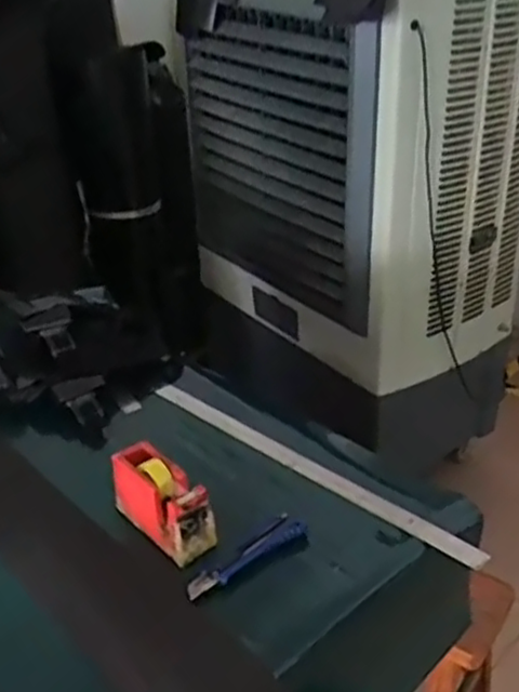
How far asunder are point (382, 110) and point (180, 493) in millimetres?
913

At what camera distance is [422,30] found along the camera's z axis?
1.370 metres

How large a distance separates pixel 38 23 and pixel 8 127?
0.880ft

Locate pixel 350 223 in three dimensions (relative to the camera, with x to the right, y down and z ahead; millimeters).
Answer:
(186, -248, 1556)

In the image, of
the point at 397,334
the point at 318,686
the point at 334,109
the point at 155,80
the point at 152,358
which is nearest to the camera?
the point at 318,686

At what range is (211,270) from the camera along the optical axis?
2105 mm

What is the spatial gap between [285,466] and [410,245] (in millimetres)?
761

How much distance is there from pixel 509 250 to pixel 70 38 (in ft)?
4.042

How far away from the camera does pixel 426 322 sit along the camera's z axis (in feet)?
5.464

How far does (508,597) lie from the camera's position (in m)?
1.185

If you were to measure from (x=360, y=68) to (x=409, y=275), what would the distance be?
1.399 ft

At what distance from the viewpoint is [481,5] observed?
1.435 m

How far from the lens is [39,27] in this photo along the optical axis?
1.995m

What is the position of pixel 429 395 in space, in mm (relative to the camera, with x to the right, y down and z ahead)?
(392, 114, 1734)

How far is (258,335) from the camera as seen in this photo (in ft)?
6.598

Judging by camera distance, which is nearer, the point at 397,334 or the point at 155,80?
the point at 397,334

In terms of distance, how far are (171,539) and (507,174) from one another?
1.227 meters

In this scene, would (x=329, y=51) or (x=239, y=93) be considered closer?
(x=329, y=51)

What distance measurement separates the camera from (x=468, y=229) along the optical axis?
1.662 metres

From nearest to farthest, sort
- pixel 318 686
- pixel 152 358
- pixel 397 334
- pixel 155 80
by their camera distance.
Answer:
pixel 318 686, pixel 152 358, pixel 397 334, pixel 155 80

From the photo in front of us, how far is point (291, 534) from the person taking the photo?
82.6 centimetres

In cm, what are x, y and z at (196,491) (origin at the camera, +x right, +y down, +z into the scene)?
(-6.8, 15.6, 81.3)

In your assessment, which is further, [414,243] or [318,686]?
[414,243]
